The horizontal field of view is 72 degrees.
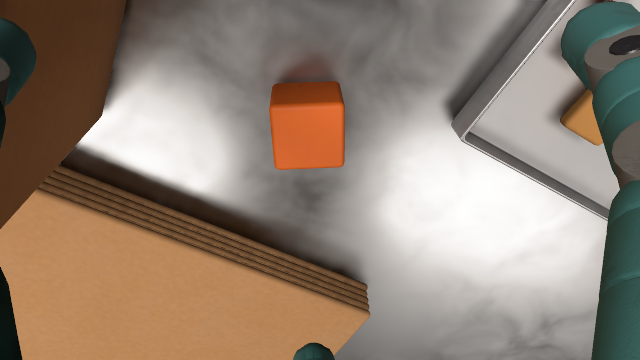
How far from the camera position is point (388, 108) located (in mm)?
336

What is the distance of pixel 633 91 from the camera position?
0.323ft

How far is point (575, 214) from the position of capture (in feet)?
1.315

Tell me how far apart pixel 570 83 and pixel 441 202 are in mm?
136

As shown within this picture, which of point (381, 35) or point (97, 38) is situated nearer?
point (97, 38)

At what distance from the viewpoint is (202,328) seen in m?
0.404

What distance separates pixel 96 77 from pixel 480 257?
360 millimetres

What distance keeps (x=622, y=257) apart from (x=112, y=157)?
35.2 cm

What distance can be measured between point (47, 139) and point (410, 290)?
0.345 meters

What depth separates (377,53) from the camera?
1.026 ft

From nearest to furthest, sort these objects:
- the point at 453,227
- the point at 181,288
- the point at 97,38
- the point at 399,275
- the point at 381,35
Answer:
the point at 97,38 < the point at 381,35 < the point at 181,288 < the point at 453,227 < the point at 399,275

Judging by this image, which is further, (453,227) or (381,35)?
(453,227)

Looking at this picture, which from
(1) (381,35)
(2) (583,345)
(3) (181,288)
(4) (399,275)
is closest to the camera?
(1) (381,35)

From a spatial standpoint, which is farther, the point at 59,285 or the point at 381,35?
the point at 59,285

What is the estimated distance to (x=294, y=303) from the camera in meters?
0.391

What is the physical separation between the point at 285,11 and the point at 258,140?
10.0 centimetres

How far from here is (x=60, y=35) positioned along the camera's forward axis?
0.202m

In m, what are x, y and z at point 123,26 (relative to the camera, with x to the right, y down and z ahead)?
(-0.132, -0.103, 0.295)

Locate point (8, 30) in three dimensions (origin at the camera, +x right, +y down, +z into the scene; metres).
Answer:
(-0.089, -0.043, 0.125)

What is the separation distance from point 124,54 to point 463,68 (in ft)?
0.794

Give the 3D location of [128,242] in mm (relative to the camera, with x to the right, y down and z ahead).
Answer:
(-151, 49, 345)

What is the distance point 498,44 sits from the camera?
0.313 m

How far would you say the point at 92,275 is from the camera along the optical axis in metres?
0.363
